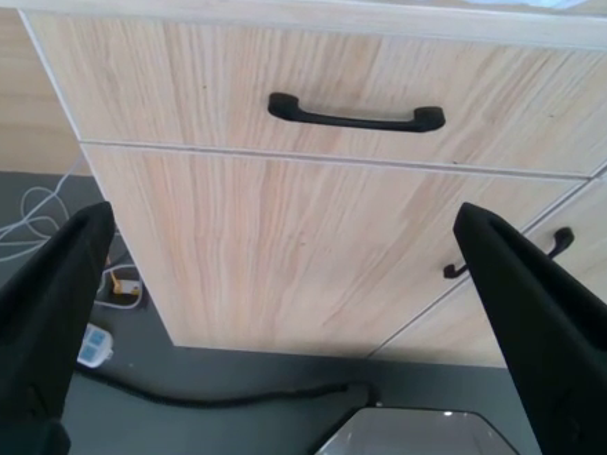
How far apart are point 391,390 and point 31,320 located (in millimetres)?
1015

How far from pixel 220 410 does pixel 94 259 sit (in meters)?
0.911

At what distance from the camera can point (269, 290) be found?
2.144 ft

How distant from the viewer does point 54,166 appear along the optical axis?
1.061 meters

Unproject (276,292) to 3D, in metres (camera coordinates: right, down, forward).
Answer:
(-0.040, 0.095, 0.659)

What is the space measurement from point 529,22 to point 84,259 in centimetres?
28.4

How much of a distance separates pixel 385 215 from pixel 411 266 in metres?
0.132

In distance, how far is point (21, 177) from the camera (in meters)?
1.070

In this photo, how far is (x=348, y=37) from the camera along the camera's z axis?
0.286m

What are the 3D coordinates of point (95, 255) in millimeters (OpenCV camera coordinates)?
(-51, 7, 108)

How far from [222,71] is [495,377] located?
1.000 metres

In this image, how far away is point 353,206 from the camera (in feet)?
1.493

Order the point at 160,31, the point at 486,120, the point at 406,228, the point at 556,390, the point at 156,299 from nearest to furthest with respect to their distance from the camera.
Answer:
the point at 556,390, the point at 160,31, the point at 486,120, the point at 406,228, the point at 156,299

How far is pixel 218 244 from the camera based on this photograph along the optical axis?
0.527 m

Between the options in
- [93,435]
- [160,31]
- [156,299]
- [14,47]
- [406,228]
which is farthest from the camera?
[93,435]

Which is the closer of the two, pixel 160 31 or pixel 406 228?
pixel 160 31

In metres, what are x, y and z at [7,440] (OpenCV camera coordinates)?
(-0.044, 0.032, 0.064)

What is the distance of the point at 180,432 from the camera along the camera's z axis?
89.9 centimetres

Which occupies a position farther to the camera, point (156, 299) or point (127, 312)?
point (127, 312)

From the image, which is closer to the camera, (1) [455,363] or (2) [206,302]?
(2) [206,302]

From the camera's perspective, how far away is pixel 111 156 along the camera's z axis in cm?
38.0

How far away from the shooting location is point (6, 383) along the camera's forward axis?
0.066 meters

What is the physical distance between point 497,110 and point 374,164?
3.88 inches
